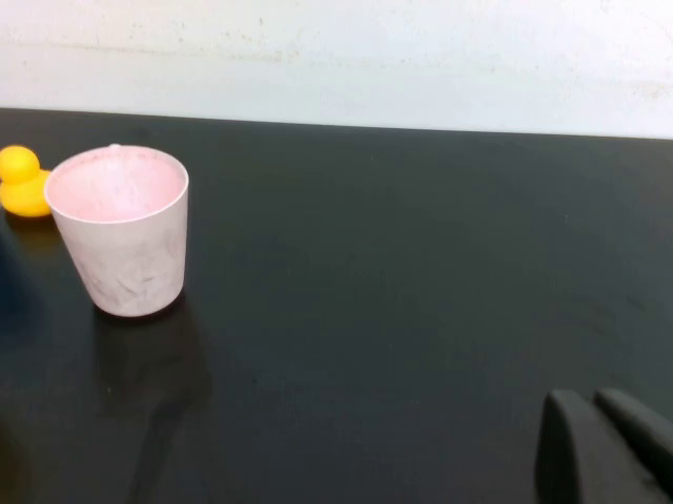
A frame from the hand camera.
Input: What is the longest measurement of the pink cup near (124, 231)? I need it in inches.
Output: about 4.4 inches
